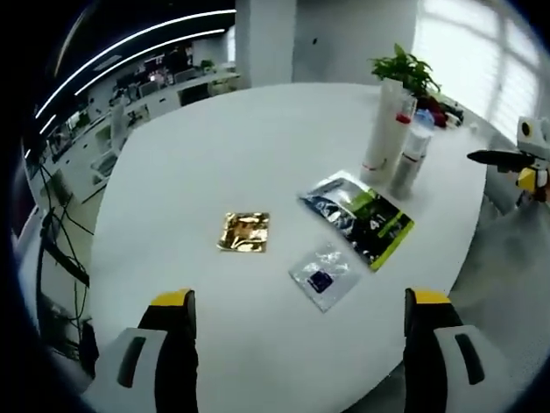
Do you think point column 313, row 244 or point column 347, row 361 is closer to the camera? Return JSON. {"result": "point column 347, row 361"}
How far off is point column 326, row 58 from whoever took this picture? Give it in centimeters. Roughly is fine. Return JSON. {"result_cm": 215}
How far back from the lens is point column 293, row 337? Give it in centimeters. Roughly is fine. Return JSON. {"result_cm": 15}
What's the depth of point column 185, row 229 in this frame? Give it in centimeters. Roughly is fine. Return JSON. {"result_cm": 25}
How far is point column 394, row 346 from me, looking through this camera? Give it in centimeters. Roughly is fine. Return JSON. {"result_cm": 12}
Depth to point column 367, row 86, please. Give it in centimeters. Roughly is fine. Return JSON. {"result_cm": 121}
